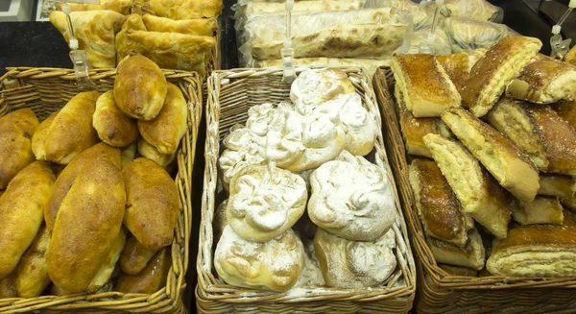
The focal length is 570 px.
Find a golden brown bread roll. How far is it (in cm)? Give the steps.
Position in the image: (87, 224)
Edges: (64, 289), (116, 151)
Size in pixels = √((116 - 64)² + (289 - 151)²) = 147 px
Actual size ≈ 13.0 cm
Distance from the camera = focal length × actual size / size in pixels = 570 × 13.0 / 147 = 50.4 cm
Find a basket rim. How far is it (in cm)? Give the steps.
Position in the image: (208, 205)
Edges: (214, 72), (318, 299)
Size in pixels = √((318 - 214)² + (299 - 72)²) = 250 px
Actual size ≈ 24.8 cm
Distance from the camera = focal length × actual size / size in pixels = 570 × 24.8 / 250 = 56.5 cm
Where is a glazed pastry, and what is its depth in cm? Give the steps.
Position in the image: (470, 183)
Edges: (433, 134), (506, 231)
Size in pixels = √((506 - 433)² + (231 - 134)²) = 121 px
Actual size ≈ 12.1 cm
Distance from the camera = focal length × actual size / size in pixels = 570 × 12.1 / 121 = 57.0 cm
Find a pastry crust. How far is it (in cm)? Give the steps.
Position in the image: (494, 154)
Edges: (447, 109), (536, 193)
Size in pixels = √((536 - 447)² + (193 - 109)²) = 122 px
Actual size ≈ 11.7 cm
Distance from the camera = focal length × actual size / size in pixels = 570 × 11.7 / 122 = 54.7 cm
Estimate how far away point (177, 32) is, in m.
0.717
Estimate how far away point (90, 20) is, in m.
0.702
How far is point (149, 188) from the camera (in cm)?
55.4
